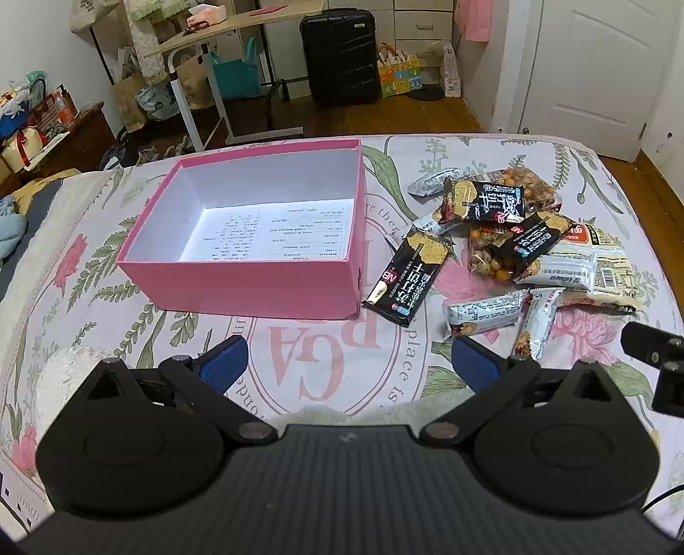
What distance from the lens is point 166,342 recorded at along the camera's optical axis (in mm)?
356

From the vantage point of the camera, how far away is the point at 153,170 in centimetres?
62.4

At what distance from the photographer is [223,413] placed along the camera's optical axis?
0.067m

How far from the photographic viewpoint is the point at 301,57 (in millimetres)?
1452

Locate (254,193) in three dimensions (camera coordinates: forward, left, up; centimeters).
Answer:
(47.9, 14.3, 11.0)

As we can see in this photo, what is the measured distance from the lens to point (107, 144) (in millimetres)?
1025

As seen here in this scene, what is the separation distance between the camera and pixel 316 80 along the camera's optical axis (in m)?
1.421

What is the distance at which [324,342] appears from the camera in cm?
34.2

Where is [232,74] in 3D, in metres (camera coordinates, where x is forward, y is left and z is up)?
(1.259, 0.542, 0.904)

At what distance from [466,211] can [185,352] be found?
390 mm

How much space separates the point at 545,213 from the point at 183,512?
0.460 meters

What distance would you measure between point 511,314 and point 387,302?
0.139 metres

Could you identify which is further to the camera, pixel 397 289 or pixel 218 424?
pixel 397 289

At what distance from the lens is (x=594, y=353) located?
28.8cm

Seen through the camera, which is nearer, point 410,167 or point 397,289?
point 397,289

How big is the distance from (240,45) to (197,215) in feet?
4.912

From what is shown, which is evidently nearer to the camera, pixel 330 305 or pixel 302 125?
pixel 330 305

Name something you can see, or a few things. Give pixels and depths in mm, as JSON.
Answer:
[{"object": "pink box", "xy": [239, 281], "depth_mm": 311}, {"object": "bed", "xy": [325, 375], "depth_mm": 324}]
